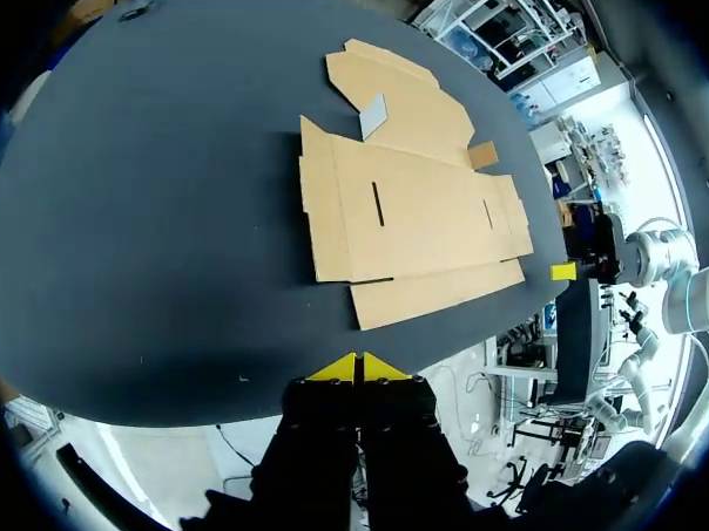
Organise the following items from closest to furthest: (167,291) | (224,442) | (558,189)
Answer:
(167,291) → (224,442) → (558,189)

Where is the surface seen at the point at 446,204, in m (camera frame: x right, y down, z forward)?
(0.105, -0.070, 0.263)

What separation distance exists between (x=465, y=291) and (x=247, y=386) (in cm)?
22.6

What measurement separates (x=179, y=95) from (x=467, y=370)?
1649mm

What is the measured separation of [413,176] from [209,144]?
20.0 cm

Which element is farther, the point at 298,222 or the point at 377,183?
the point at 377,183

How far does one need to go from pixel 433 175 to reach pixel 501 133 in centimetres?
34.7

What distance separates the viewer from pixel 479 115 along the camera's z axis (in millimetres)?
387

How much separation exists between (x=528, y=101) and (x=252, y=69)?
416.1 cm

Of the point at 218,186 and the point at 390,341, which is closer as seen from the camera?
the point at 218,186

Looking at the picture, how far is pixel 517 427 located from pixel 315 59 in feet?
8.374

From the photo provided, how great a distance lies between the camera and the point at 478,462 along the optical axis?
4.236 ft

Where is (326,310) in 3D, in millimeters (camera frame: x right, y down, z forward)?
(-20, 33, 181)

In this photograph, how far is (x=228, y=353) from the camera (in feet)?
0.468

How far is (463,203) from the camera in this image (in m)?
0.281

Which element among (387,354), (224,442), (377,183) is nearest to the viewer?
(387,354)

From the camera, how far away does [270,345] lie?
0.515 ft

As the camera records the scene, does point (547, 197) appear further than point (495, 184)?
Yes

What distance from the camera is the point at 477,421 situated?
131.3cm

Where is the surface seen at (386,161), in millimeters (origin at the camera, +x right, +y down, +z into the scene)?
(32, -105, 233)

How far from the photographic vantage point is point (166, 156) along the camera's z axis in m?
0.137

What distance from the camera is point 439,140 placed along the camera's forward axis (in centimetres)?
28.7

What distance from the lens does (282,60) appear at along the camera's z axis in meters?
0.199
